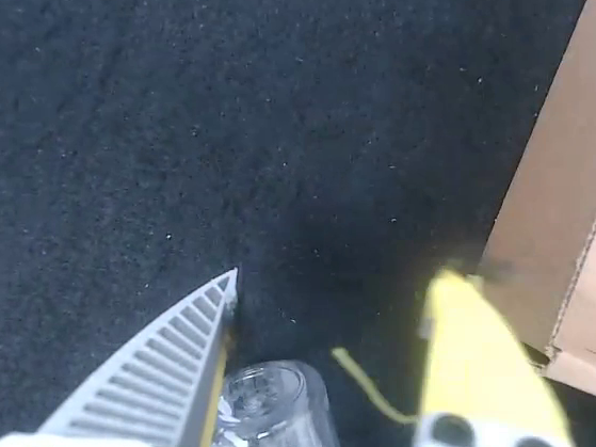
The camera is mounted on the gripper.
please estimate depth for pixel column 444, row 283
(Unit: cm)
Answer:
12.8 cm
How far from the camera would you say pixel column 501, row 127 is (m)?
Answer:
0.159 m
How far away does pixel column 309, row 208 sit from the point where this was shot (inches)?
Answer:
6.0 in
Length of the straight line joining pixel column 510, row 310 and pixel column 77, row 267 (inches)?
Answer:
4.9 in
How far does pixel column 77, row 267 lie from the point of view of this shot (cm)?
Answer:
14.6 cm
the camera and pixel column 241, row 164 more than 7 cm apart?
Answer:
Yes
